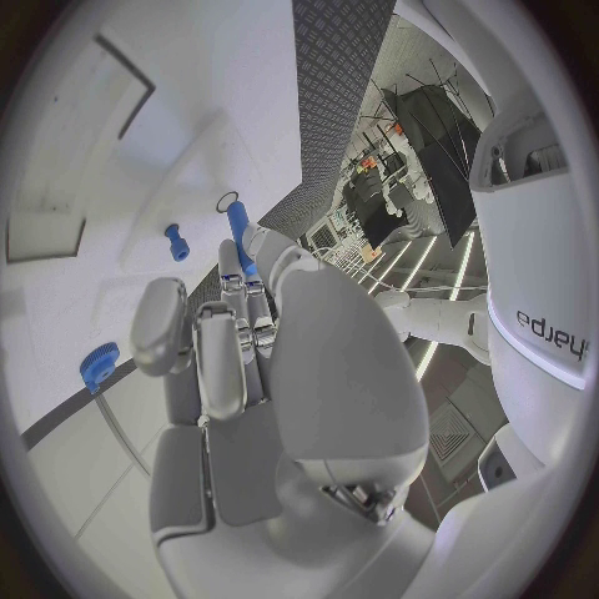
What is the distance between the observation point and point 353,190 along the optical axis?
5.248ft

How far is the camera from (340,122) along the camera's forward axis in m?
0.145

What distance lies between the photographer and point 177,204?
90mm

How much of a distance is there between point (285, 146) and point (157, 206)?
0.363ft

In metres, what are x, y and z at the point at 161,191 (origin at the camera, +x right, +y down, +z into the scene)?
(-0.077, -0.050, 0.072)

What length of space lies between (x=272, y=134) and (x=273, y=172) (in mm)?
46

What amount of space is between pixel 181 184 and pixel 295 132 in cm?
10.1

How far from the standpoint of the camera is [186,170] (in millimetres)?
76

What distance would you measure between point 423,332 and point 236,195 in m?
0.472

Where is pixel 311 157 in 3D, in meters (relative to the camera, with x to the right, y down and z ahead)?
(0.022, -0.141, 0.181)

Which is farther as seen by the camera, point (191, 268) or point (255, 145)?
point (191, 268)

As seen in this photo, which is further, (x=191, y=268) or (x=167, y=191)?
(x=191, y=268)

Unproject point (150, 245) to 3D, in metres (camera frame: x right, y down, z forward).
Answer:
(-0.106, -0.032, 0.096)

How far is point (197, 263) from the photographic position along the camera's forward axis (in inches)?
7.23

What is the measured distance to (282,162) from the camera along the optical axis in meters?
0.147

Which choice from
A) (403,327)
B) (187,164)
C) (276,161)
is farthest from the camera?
(403,327)

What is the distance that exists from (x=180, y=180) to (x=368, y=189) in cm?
173.9

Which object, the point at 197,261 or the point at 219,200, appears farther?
the point at 197,261

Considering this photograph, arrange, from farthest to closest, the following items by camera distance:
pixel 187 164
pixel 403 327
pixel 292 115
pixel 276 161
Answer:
pixel 403 327 > pixel 276 161 > pixel 292 115 > pixel 187 164

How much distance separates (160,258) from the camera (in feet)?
0.385

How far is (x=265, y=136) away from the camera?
101 mm

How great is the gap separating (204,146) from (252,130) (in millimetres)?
35

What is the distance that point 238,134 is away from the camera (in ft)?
0.271
